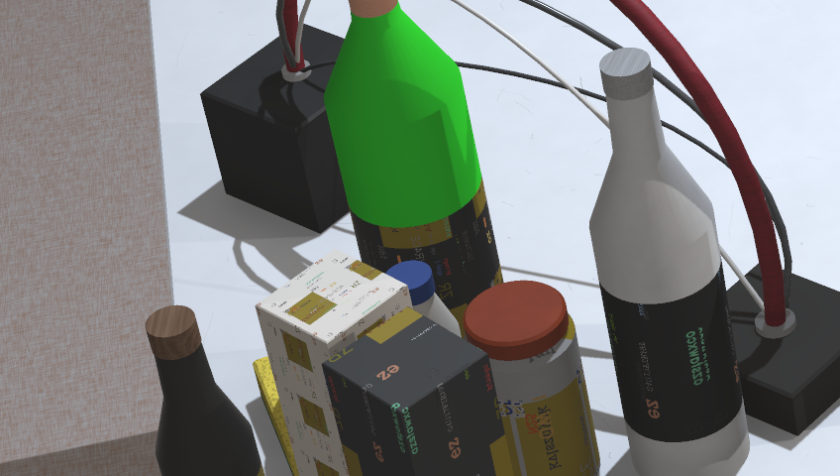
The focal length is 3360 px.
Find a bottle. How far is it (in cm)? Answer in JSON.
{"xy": [410, 155], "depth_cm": 209.5}
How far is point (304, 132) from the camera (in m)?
2.358
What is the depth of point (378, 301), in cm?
201.0
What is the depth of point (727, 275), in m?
2.284
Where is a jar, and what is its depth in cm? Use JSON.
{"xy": [536, 378], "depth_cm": 205.9}
